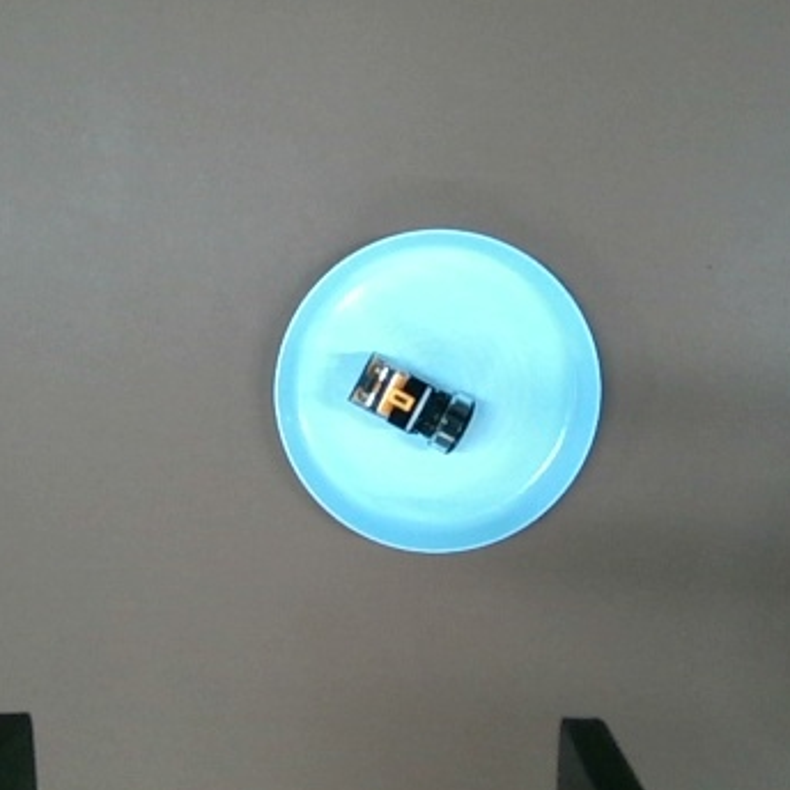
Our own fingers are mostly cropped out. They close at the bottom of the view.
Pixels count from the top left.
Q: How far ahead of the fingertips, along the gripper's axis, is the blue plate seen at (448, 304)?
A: Around 36.1 cm
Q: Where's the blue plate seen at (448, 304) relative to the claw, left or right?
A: Right
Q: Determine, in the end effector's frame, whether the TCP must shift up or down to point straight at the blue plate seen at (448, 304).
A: Up
